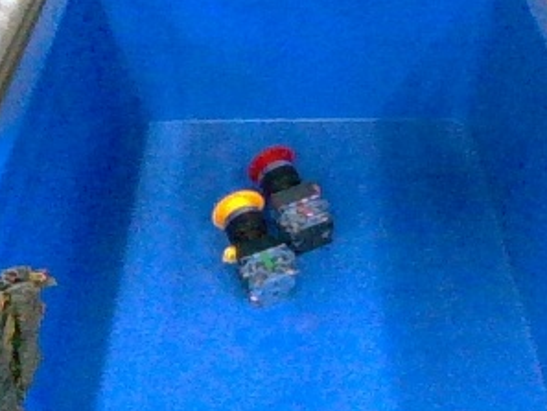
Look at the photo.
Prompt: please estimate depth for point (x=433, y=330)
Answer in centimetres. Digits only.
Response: 49.8

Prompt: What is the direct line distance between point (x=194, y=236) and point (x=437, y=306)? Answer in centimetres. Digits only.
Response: 18.7

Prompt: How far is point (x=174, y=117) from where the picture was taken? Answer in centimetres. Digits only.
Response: 65.3

